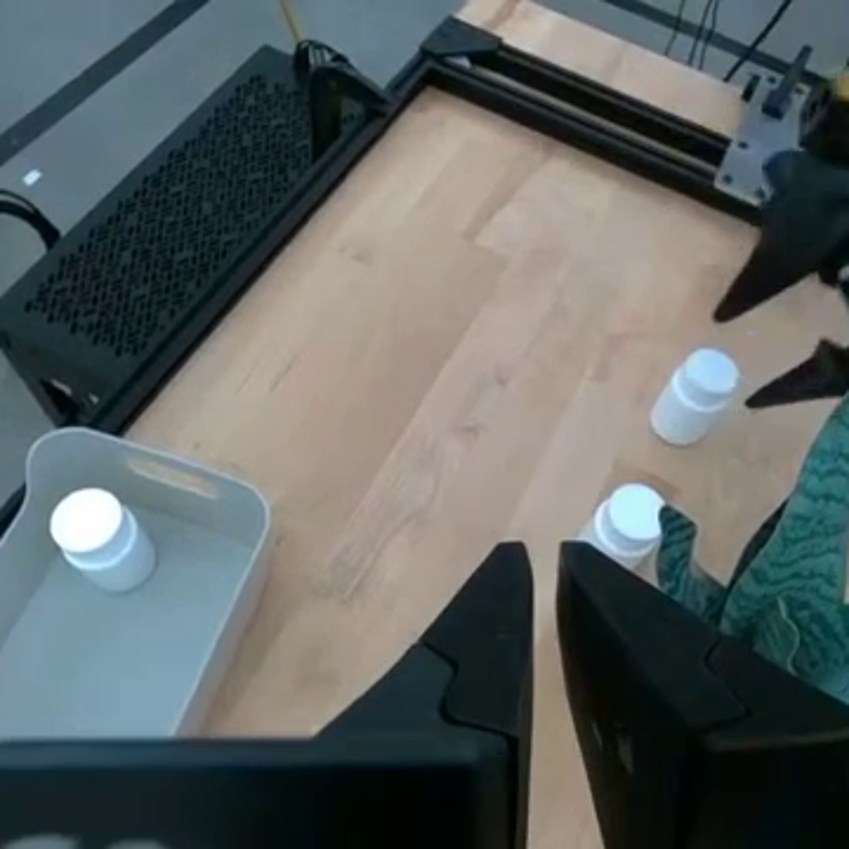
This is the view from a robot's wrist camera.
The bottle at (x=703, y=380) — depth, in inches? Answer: 19.7 inches
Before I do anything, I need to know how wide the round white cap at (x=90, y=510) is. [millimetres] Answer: 36 millimetres
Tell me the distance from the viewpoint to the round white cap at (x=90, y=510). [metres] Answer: 0.400 metres
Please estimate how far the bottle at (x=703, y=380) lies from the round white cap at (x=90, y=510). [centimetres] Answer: 37.5 centimetres
